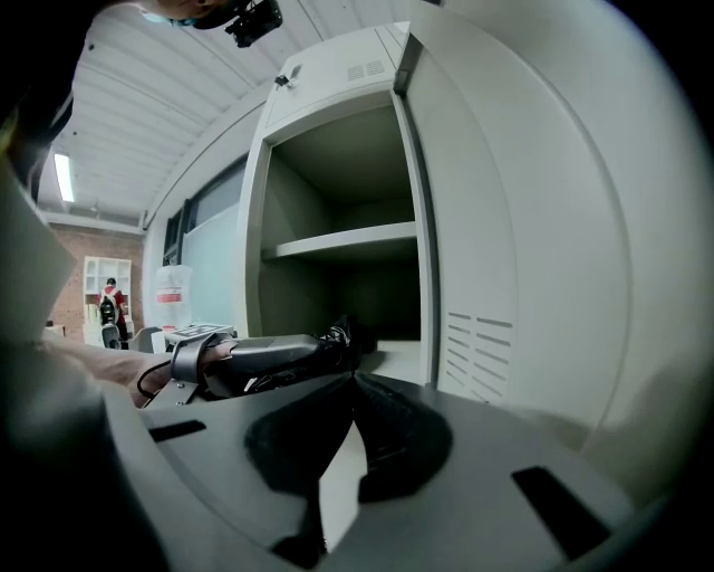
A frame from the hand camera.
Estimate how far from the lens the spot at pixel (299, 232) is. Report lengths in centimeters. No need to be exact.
roughly 38 cm
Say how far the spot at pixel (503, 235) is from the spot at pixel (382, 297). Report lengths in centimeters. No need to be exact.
roughly 48 cm
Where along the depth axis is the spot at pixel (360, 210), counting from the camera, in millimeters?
roughly 549 mm
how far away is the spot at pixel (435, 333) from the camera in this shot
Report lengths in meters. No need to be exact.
roughly 0.15 m
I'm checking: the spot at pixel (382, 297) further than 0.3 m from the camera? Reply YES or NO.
YES
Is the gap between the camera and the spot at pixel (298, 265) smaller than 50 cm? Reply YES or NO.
YES
